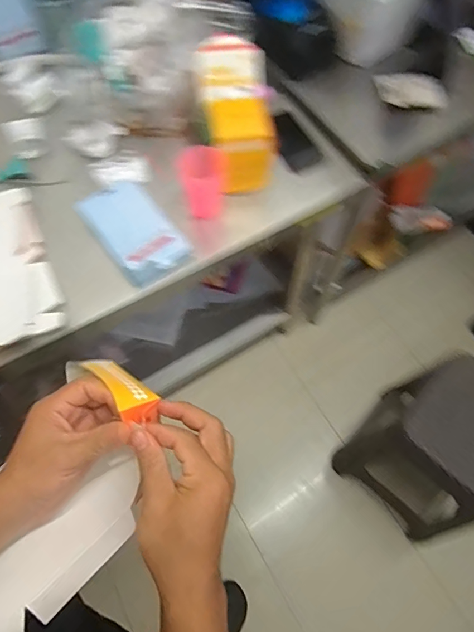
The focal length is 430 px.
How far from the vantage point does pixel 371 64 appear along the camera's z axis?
0.995 meters

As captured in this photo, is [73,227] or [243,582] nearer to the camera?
[73,227]

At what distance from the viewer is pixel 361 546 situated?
4.337ft

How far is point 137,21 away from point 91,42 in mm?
103

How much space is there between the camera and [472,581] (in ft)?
3.804

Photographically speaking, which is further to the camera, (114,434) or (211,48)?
(211,48)

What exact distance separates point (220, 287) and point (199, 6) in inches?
29.59

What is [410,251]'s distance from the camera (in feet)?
5.850

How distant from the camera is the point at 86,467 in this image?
0.375 metres

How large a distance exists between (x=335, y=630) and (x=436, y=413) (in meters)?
0.776

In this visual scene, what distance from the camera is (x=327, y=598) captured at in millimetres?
1286

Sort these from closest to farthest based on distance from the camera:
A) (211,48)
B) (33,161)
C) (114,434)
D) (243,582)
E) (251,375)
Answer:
(114,434) < (211,48) < (33,161) < (243,582) < (251,375)

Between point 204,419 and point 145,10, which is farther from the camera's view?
point 145,10

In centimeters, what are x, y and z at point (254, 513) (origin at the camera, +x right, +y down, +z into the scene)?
(5.7, 64.6, 140.4)

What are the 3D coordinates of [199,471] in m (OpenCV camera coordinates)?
(-0.029, 0.122, 0.338)

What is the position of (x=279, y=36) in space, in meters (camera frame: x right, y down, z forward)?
(0.093, -0.612, 0.939)

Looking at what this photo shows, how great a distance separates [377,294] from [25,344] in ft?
4.214

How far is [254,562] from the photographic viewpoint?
1.340 meters

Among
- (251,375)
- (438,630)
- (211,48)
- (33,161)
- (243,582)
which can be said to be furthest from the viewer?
(251,375)

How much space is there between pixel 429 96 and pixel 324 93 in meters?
0.214

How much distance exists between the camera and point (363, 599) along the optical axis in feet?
4.148

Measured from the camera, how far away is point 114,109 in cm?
84.8

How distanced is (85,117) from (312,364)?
1056mm
